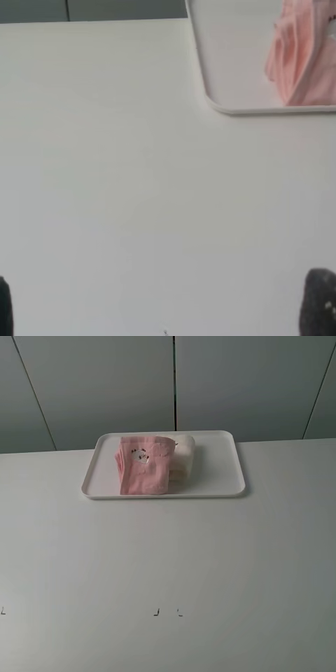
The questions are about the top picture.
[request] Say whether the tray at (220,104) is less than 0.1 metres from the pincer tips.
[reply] No
